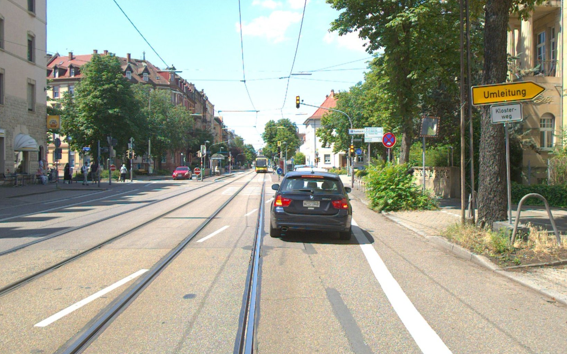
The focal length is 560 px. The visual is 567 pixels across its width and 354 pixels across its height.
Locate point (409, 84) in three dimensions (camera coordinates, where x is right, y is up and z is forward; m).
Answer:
(4.88, 3.41, 21.29)

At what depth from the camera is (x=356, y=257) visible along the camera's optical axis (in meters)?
9.63

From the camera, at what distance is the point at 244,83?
27.7 metres

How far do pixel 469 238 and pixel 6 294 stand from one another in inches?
330

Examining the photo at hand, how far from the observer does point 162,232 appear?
13.1 metres

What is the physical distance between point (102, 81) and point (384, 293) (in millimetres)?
59219

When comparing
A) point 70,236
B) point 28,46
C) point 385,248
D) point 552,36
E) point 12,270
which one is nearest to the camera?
point 12,270

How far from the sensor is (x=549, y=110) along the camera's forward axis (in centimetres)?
2731

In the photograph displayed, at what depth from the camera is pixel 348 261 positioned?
9.23 metres

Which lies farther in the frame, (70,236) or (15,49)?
(15,49)

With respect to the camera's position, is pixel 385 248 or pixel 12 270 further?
pixel 385 248

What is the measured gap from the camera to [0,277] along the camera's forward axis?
26.2 feet

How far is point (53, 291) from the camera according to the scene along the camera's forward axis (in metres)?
6.89

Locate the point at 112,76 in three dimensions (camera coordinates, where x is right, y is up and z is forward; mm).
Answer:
(-19023, 10627, 62387)

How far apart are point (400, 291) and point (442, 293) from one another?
59cm

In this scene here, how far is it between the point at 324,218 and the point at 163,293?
5.00m

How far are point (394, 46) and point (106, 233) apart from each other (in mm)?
12503

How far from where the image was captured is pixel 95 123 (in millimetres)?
60423

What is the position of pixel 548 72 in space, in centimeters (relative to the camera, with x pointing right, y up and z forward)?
(1389, 520, 2869)

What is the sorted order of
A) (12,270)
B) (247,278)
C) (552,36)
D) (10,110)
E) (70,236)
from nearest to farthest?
(247,278) < (12,270) < (70,236) < (552,36) < (10,110)

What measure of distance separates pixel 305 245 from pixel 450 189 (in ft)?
54.8

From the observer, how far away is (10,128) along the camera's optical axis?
38068mm

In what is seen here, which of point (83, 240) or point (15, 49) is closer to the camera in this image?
point (83, 240)
